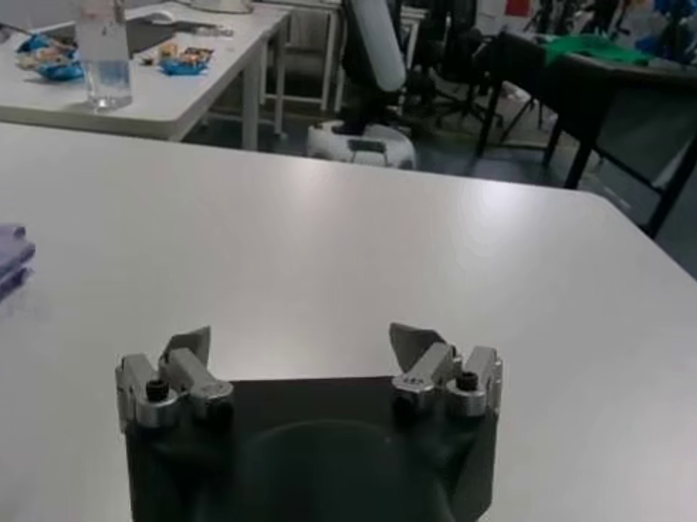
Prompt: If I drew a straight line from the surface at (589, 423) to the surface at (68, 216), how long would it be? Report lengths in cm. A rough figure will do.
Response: 46 cm

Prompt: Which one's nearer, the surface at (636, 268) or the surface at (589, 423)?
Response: The surface at (589, 423)

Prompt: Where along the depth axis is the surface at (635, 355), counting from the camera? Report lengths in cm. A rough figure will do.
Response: 37 cm

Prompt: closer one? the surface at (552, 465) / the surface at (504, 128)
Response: The surface at (552, 465)

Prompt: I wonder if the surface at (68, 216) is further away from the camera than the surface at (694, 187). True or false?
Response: False

